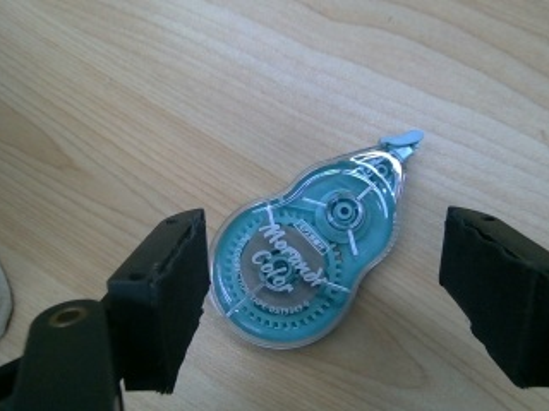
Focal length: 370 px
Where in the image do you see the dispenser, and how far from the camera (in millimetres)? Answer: (316, 249), 125 mm
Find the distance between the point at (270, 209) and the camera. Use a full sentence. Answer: The estimated depth of the point at (270, 209) from the camera is 129 mm.
